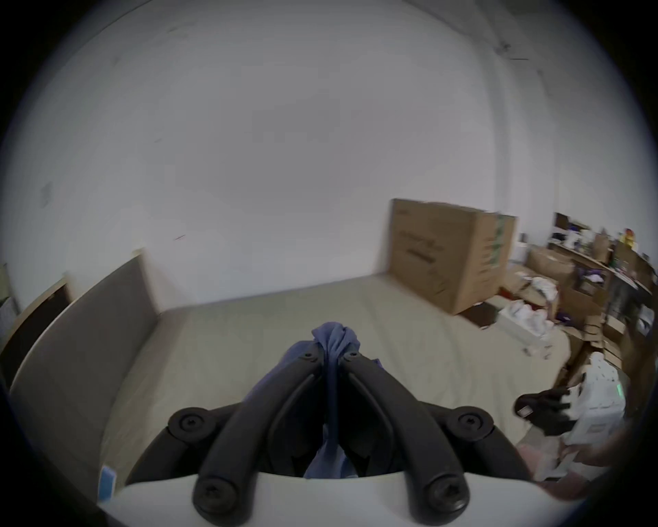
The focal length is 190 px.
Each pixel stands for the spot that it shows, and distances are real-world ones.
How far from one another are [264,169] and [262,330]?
2.517 ft

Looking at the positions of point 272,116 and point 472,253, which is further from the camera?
point 272,116

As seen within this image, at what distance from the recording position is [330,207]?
1057 millimetres

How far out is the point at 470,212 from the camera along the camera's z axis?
0.659 meters

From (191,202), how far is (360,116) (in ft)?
3.411

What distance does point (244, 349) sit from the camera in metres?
0.669

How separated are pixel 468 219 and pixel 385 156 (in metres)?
0.649

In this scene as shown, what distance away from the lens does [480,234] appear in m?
0.682

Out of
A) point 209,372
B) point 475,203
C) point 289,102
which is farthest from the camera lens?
point 475,203

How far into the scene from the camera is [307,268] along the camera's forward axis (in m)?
1.127

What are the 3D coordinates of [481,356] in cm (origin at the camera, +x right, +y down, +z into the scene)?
(57.8, 35.2, 53.7)

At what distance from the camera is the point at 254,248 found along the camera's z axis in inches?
38.81

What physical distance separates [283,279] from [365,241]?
1.812 ft

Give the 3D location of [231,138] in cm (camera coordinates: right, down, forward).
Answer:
(-48.5, -62.5, 75.8)

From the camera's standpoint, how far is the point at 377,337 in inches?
28.64

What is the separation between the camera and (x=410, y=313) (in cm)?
85.9

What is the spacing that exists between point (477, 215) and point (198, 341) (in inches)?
51.30

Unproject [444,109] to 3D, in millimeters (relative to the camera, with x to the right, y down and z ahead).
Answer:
(911, -1223, 1033)

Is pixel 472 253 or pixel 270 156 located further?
pixel 270 156

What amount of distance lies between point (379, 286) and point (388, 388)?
1113 millimetres

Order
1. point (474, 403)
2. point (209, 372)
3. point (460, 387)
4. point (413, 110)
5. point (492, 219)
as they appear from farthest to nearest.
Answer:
point (413, 110)
point (492, 219)
point (209, 372)
point (460, 387)
point (474, 403)

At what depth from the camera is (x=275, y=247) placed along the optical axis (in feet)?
3.360
